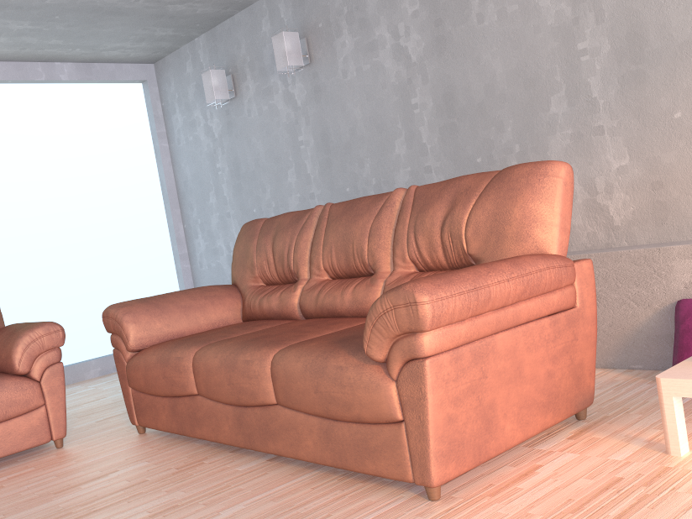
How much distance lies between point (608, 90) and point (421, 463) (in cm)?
208

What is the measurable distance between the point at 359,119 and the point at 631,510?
314 centimetres

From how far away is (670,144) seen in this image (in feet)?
10.7

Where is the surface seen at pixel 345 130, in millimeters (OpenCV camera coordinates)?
(-4, -812, 4712)

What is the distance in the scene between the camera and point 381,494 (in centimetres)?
231

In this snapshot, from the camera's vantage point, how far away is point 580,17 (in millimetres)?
3462

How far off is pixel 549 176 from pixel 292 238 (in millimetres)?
1403

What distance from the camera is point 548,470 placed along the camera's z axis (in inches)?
90.2

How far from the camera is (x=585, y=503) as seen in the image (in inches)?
79.2

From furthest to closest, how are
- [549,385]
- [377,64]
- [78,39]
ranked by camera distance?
1. [78,39]
2. [377,64]
3. [549,385]

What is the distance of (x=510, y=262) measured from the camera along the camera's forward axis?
7.78 feet

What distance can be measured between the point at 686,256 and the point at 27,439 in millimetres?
3055

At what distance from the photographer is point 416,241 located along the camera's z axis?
3006 mm

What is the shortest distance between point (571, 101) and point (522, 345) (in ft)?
5.32

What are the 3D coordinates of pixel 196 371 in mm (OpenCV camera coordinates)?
(-618, 462, 3043)

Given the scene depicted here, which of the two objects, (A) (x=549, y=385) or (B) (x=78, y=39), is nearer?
(A) (x=549, y=385)

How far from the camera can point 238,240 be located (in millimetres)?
4043

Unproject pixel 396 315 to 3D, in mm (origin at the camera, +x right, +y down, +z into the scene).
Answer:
(145, 160, 2132)

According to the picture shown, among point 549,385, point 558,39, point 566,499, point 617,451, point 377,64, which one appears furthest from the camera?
point 377,64

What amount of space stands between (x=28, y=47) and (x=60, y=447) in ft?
10.1

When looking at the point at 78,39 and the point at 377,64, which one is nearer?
the point at 377,64

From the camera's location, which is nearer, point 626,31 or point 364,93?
point 626,31

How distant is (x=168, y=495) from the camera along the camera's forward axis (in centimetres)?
263
